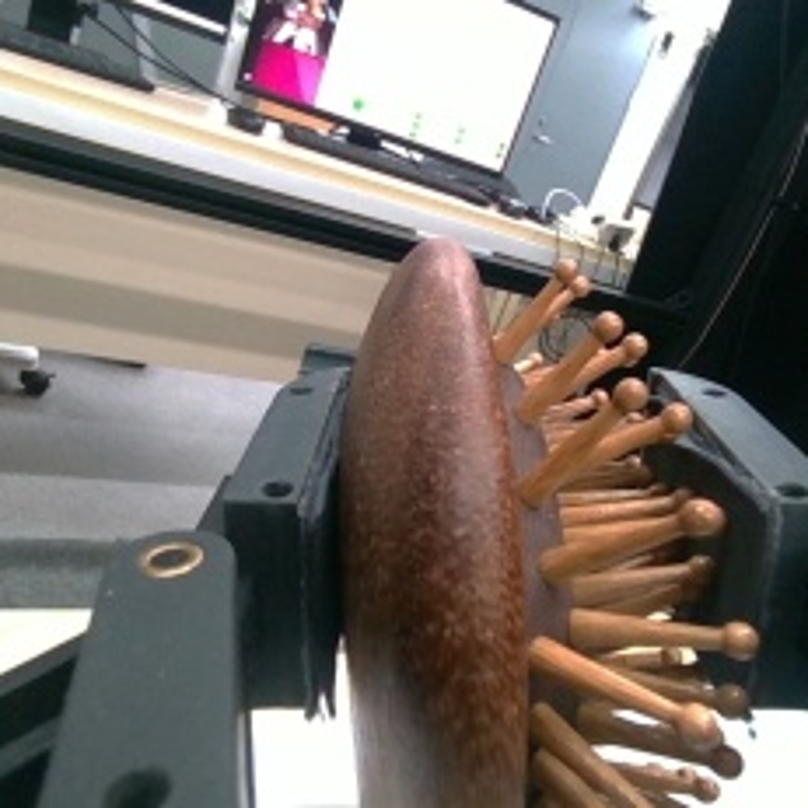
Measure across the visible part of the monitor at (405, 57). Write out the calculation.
Actual size ≈ 59.2 cm
Opposite edges: (256, 16), (529, 91)
Size in pixels = √((529 − 256)² + (91 − 16)²) = 283 px
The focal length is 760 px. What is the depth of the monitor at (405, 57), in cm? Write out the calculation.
Depth = focal length × actual size ÷ size in pixels = 760 × 59.2 ÷ 283 = 159.0 cm
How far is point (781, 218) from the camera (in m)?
1.243
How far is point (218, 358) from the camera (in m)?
1.368
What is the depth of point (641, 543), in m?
0.090
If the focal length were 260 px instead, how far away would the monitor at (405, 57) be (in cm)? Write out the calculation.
Depth = focal length × actual size ÷ size in pixels = 260 × 59.2 ÷ 283 = 54.4 cm
